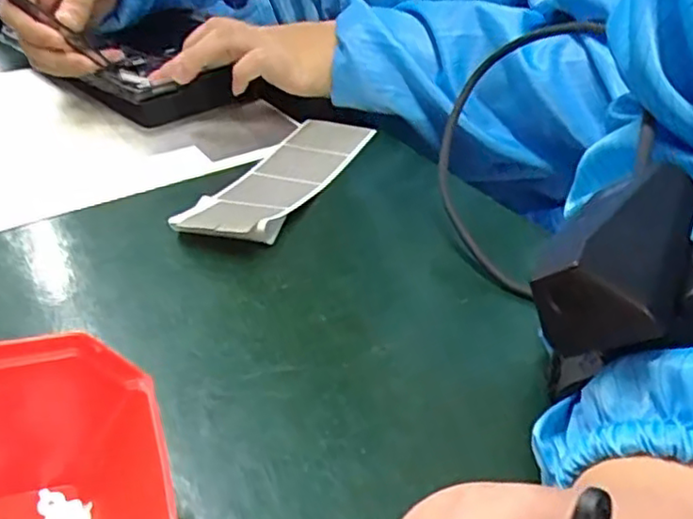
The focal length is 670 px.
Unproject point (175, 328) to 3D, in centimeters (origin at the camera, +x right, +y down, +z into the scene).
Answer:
(-7.9, 3.2, 30.5)

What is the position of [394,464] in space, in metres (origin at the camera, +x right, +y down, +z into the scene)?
(0.018, 0.076, 0.248)

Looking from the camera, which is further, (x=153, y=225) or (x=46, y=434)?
(x=153, y=225)

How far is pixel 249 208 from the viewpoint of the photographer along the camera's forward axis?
1.246ft

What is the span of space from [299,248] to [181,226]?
0.066 meters

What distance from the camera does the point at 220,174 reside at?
44.3 cm

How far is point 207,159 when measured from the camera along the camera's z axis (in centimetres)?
45.3

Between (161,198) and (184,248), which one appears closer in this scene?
(184,248)

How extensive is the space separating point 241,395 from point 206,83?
29.2 cm

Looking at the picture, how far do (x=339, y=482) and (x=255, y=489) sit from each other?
0.030m

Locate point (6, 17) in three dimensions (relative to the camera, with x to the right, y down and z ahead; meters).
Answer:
(-0.234, -0.166, 0.448)

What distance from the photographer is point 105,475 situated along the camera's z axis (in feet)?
0.716

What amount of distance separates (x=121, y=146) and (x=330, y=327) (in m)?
0.266

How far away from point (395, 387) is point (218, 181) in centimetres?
21.8

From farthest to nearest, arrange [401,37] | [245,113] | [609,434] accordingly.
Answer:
1. [245,113]
2. [401,37]
3. [609,434]

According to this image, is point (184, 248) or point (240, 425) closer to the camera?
point (240, 425)

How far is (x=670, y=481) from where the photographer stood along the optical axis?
0.166 meters

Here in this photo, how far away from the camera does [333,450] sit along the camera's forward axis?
0.823 ft

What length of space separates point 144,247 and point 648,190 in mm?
255

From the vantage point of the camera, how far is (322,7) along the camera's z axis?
57.5cm

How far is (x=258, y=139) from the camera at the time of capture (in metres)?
0.473

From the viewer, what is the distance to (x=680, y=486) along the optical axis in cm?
16.5

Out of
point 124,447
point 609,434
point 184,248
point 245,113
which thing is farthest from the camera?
point 245,113
